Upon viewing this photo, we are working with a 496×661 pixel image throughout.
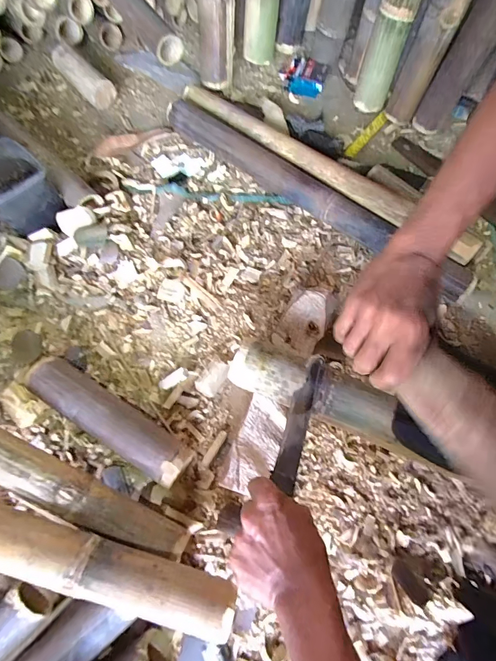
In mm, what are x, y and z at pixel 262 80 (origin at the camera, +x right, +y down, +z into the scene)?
(41, -567, 777)

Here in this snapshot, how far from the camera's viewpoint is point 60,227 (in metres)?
0.668

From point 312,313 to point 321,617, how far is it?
37.8 cm

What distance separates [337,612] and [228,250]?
528mm

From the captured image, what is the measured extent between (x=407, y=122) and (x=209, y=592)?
87.8cm

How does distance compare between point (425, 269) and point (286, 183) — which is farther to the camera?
point (286, 183)

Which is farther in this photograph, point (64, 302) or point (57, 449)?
point (64, 302)

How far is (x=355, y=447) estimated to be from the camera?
1.768 feet

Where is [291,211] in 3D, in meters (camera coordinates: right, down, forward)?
(0.091, -0.232, 0.667)

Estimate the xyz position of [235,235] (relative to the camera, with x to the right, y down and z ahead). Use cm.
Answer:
(-1.5, -17.7, 64.9)

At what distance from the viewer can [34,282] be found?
65.1 centimetres

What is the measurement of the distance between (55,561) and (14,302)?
41.0 centimetres

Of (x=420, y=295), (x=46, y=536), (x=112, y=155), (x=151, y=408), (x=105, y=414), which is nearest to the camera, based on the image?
(x=420, y=295)

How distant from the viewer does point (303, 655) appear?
0.960 ft

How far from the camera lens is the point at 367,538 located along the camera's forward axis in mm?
498

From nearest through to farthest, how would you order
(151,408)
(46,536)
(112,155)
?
(46,536) → (151,408) → (112,155)

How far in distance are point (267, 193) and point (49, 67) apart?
1.909 feet

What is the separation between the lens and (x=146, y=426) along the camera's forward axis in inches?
21.13

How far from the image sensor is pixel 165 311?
62.8 centimetres

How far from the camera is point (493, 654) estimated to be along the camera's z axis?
1.001ft

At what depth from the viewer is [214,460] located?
1.837ft

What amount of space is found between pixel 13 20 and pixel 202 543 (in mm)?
1074

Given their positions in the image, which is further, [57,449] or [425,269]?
[57,449]
